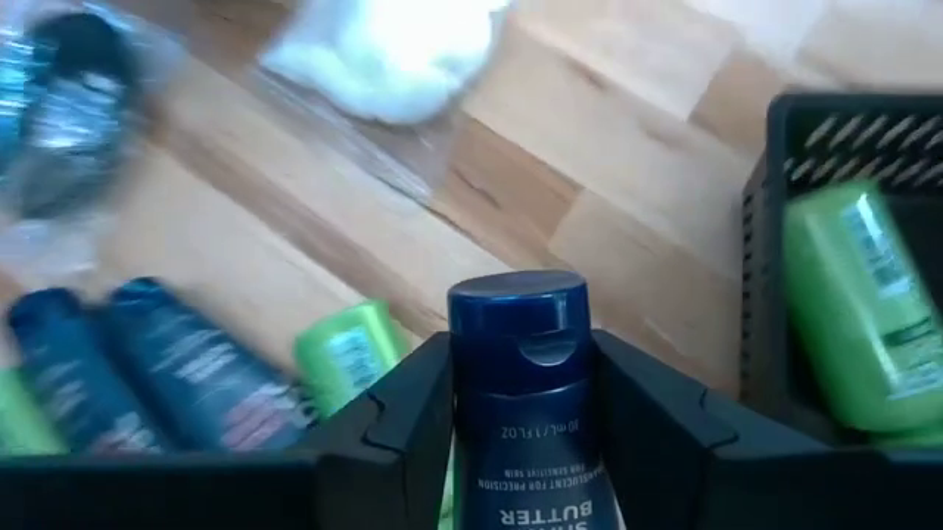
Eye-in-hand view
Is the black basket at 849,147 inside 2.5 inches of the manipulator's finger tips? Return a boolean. False
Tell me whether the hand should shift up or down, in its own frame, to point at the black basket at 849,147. Up
